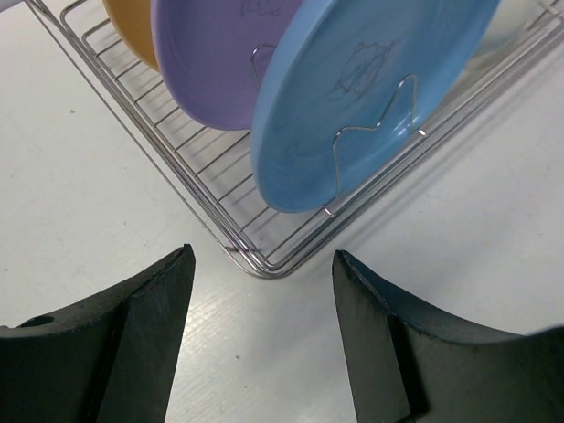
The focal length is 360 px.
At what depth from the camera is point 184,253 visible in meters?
0.14

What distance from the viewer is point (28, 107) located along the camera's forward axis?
33.6 centimetres

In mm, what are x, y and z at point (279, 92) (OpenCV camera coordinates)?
(-1, -52, 155)

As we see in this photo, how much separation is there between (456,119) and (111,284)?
345mm

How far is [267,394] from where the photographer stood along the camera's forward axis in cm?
27.6

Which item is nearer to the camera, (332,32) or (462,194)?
(332,32)

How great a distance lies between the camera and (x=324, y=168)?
0.862ft

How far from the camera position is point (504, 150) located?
333 millimetres

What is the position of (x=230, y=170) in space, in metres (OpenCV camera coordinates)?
(-0.046, -0.037, 0.320)

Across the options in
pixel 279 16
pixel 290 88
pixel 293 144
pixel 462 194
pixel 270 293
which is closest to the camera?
pixel 290 88

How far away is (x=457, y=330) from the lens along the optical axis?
0.222 ft

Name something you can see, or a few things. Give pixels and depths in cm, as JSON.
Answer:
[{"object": "rack", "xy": [203, 219], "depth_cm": 31.0}]

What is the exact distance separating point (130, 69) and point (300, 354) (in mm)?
305

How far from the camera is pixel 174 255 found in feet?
0.44

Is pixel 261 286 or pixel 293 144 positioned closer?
pixel 293 144

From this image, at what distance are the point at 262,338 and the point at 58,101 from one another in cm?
29.3

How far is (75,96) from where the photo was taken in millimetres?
339

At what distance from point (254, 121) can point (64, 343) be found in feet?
0.43
